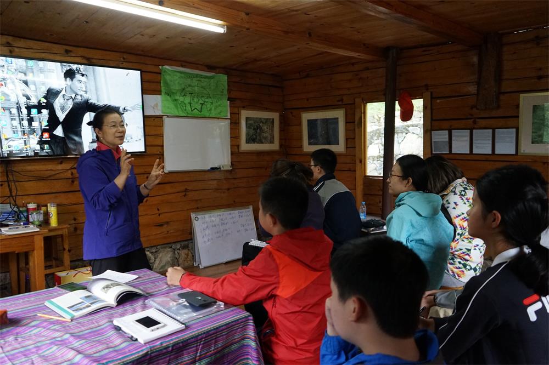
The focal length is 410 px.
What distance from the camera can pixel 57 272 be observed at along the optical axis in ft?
11.9

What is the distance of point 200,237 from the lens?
5.01m

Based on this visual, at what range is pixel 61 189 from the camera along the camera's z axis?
4.01 m

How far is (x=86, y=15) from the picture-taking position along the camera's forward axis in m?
3.21

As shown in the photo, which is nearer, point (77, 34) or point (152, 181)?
point (152, 181)

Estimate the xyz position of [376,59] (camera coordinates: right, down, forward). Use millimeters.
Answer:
(1190, -1433, 4754)

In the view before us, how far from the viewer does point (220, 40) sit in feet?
13.2

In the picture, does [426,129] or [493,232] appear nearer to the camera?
[493,232]

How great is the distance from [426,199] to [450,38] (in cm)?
220

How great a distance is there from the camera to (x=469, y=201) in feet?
8.60

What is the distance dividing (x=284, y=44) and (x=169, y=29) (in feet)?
4.00

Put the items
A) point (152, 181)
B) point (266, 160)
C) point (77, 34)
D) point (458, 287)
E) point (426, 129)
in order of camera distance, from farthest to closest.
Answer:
point (266, 160)
point (426, 129)
point (77, 34)
point (152, 181)
point (458, 287)

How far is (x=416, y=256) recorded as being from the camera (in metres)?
1.03

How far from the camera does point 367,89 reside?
16.6ft

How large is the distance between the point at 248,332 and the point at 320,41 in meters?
3.13

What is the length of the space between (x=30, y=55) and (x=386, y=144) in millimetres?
3692

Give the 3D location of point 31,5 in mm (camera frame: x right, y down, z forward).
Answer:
(-1768, -1293, 2977)

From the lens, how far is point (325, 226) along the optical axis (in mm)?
3133

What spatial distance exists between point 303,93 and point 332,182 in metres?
2.82

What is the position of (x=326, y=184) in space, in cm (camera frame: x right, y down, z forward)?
(41, 2, 324)

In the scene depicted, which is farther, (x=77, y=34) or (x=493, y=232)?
(x=77, y=34)

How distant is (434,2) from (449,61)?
1351 mm

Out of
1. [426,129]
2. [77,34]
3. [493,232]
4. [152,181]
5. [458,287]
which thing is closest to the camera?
[493,232]
